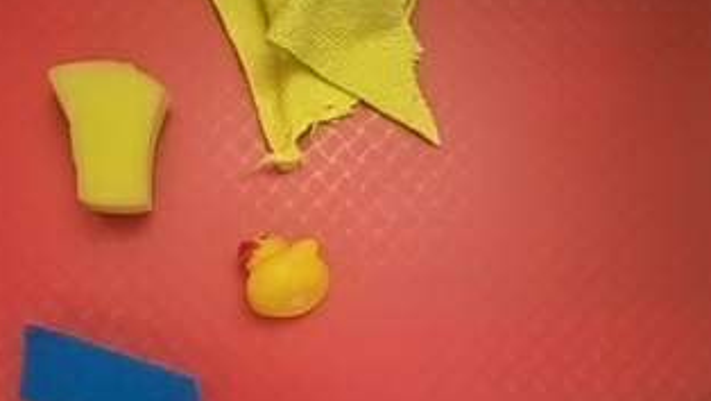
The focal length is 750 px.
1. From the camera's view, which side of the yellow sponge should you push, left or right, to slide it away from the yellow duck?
right
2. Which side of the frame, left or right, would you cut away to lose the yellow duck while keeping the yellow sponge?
right
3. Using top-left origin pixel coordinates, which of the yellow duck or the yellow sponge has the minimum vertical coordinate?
the yellow sponge
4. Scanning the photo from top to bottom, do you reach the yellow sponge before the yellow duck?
yes
